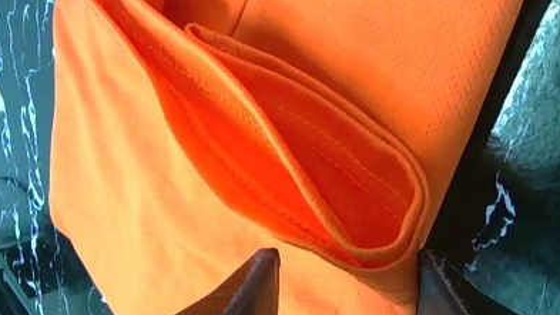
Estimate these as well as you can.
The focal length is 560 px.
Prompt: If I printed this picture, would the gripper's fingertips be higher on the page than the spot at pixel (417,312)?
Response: Yes.

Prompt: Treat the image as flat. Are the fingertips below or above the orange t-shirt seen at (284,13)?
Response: In the image, the fingertips are below the orange t-shirt seen at (284,13).

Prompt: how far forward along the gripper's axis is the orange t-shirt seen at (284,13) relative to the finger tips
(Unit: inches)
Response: Approx. 2.5 in.

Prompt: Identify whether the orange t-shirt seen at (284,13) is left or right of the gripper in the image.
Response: Confirmed: left.

